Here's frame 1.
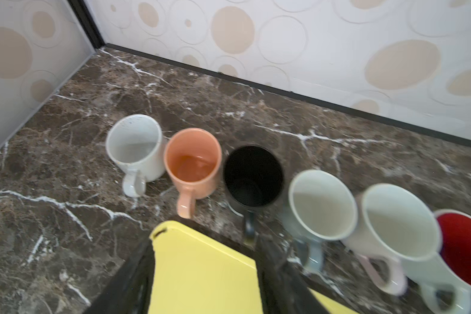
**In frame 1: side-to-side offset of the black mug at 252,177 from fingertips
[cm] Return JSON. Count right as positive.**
{"right_cm": 8.9}

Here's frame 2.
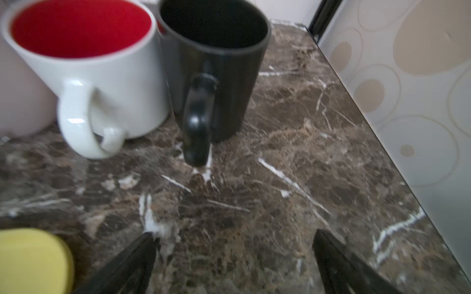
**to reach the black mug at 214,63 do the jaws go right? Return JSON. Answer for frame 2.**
{"result": false}

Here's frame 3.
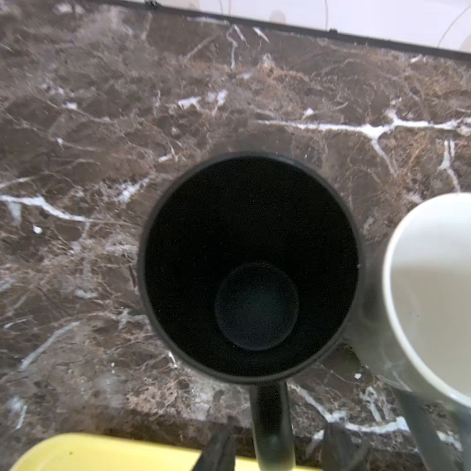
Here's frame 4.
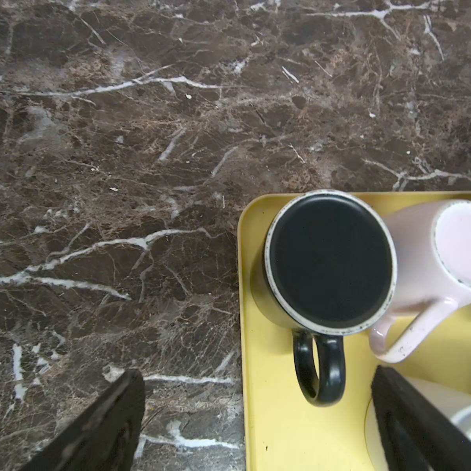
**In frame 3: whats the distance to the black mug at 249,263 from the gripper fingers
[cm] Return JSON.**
{"result_cm": 13.1}

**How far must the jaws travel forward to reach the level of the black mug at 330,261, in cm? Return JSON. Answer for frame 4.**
{"result_cm": 6.8}

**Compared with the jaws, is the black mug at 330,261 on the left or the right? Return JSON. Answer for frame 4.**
{"result": "right"}

